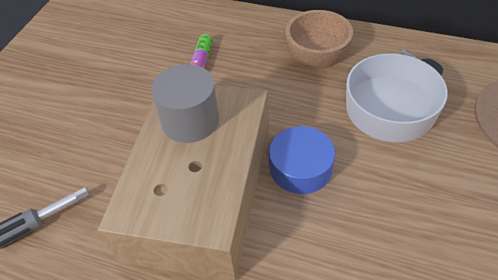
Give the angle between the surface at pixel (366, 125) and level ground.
Approx. 84°.
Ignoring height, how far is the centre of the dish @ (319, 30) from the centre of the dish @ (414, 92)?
Approx. 4.0in.
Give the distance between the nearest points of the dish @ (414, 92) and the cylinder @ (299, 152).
Approx. 1.6in.
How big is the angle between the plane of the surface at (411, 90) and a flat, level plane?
Approx. 0°.
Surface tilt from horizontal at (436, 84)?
Approx. 85°.
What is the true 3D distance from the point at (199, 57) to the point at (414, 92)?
Approx. 8.3in.
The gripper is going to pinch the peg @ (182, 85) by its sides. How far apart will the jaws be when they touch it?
Approx. 1.8in.
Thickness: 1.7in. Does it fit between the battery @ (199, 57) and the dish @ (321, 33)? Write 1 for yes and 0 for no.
1
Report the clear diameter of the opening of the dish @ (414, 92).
Approx. 3.3in.
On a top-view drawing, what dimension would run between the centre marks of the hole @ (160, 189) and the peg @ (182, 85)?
Approx. 2.6in.
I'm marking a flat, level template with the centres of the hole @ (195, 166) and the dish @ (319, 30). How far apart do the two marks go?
Approx. 8.3in.
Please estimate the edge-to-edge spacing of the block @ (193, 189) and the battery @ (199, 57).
Approx. 2.2in.
